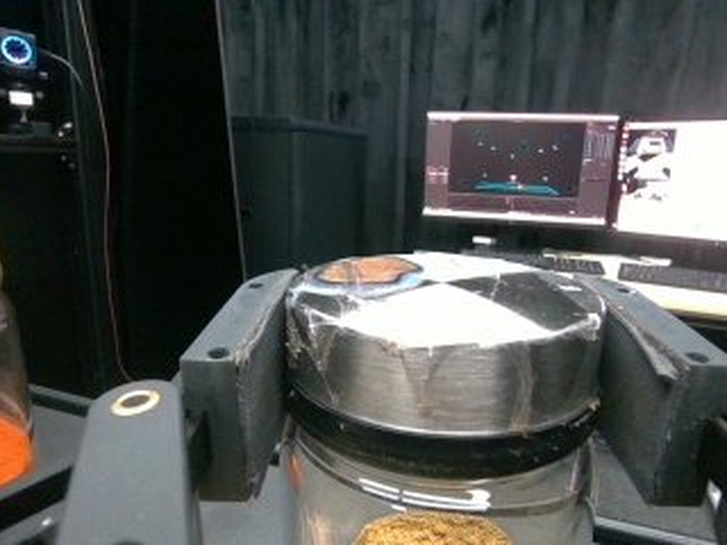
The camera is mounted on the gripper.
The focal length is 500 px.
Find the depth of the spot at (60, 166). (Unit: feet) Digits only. 4.4
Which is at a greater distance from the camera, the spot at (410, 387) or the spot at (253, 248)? spot at (253, 248)
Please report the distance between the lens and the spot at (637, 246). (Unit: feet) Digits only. 5.6
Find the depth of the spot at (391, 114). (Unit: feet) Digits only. 6.8
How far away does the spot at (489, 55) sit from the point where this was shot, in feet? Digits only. 6.2
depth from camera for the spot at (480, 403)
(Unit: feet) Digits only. 0.2
